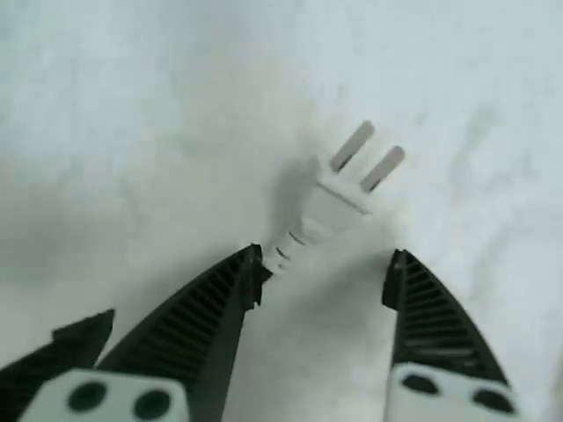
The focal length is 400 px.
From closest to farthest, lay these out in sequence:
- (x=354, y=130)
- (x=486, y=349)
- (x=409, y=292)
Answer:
(x=486, y=349) < (x=409, y=292) < (x=354, y=130)

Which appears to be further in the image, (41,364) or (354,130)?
(354,130)

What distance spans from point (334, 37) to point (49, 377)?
130mm

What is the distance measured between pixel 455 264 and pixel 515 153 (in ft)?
0.132

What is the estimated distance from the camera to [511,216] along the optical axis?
0.415ft

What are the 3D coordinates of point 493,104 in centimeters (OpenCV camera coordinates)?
(6.6, -3.5, 12.9)

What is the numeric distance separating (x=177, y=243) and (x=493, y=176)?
111 millimetres

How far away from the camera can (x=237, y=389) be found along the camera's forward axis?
0.140m

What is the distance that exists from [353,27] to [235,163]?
0.207 feet

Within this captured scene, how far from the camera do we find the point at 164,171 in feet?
0.489

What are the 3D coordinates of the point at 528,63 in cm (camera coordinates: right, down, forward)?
(7.7, -4.8, 12.8)

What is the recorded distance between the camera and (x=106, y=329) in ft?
0.351

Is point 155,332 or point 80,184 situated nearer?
point 155,332

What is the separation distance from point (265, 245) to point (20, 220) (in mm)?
100

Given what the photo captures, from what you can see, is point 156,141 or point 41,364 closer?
point 41,364

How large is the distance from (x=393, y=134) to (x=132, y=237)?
10.2 cm

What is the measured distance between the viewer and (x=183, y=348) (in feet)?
0.292

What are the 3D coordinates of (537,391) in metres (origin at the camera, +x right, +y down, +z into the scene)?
(0.078, 0.057, 0.124)

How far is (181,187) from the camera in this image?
14.8 centimetres

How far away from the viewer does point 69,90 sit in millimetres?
158

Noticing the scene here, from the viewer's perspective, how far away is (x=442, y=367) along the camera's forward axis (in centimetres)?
8.4

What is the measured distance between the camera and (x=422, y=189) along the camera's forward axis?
0.132 m

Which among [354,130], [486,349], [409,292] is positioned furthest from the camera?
[354,130]
